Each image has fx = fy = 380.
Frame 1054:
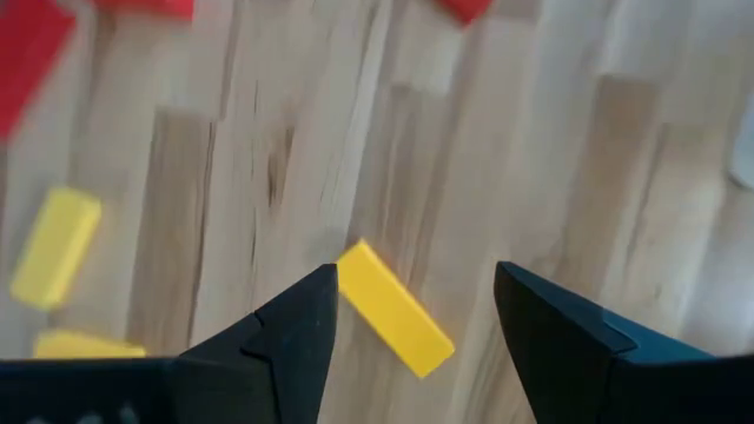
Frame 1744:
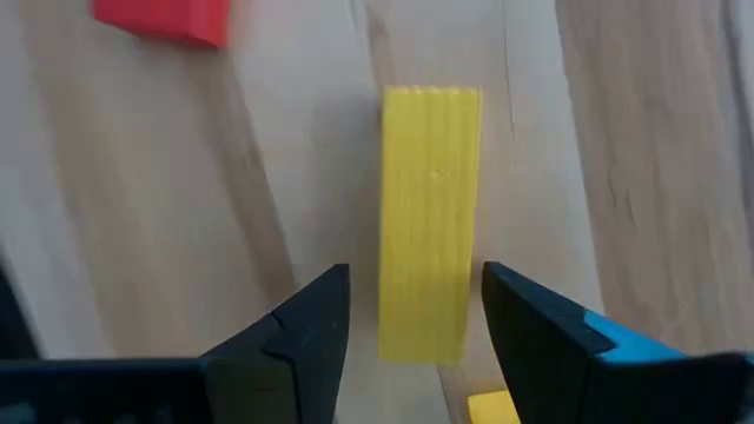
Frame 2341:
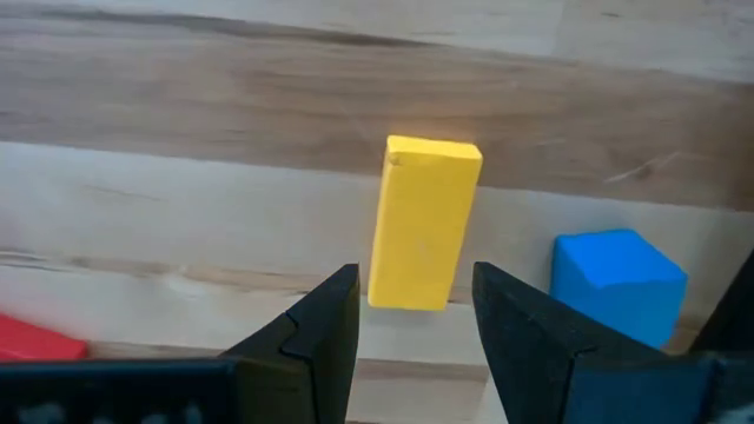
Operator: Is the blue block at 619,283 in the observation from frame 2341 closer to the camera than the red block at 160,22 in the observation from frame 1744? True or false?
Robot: False
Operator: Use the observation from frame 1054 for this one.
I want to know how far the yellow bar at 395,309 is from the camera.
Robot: Around 9.2 inches
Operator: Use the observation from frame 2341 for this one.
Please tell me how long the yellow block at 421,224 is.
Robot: Around 2.4 inches
